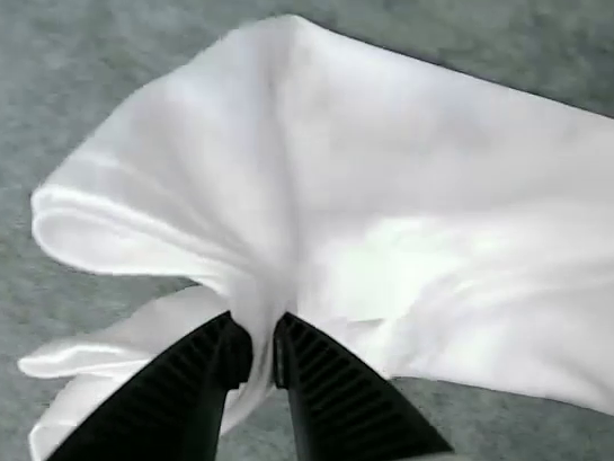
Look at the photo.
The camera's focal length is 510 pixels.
Check whether the distance from the camera to pixel [492, 418] is below 15 cm. Write 1 for yes and 0 for no. 0
In this picture, how far from the camera is pixel [427, 455]? 8.1 cm
Estimate depth: pixel [418, 297]. 21.3 cm
What's the depth to pixel [419, 275]? 21.0 cm
Depth check: which is nearer the camera, pixel [340, 370] or pixel [407, 12]? pixel [340, 370]
Looking at this photo, what's the depth of pixel [435, 379]? 23.3 cm
